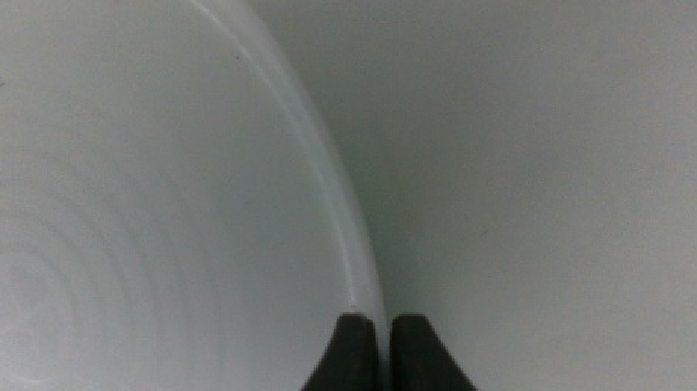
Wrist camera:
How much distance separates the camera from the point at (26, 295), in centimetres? approx. 16.3 cm
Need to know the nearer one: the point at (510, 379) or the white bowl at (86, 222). the white bowl at (86, 222)
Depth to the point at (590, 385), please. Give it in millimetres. approx. 188 mm
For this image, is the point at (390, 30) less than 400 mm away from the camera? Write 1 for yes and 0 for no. 1
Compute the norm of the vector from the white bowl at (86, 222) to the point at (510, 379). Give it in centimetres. approx. 12.1 cm
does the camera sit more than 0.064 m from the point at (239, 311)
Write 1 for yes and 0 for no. 1
